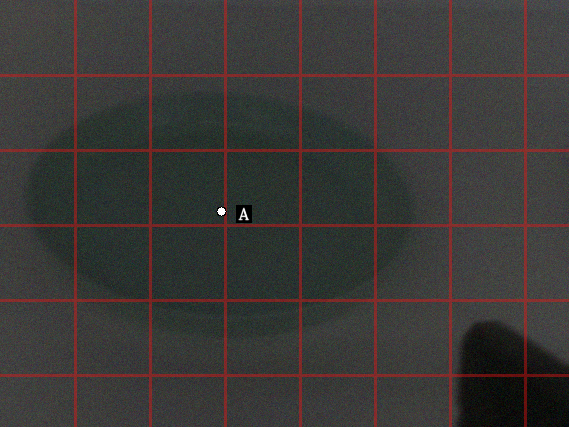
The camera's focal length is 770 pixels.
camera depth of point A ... 15.0 inches.
